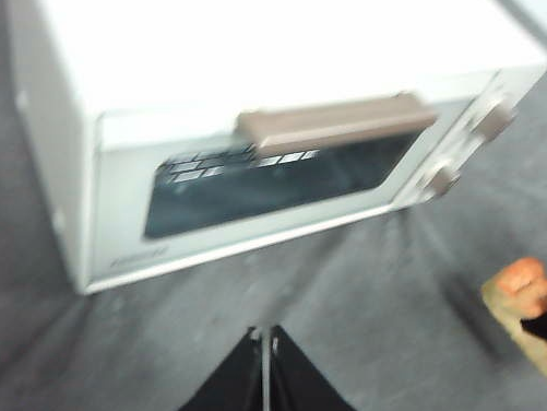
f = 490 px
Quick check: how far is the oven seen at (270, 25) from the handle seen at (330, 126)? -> 74 millimetres
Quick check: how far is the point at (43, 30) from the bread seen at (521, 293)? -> 393 millimetres
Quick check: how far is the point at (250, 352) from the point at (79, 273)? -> 264 millimetres
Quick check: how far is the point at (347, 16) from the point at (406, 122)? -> 85 millimetres
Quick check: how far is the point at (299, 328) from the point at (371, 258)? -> 117 millimetres
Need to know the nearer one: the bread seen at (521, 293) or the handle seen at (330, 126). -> The handle
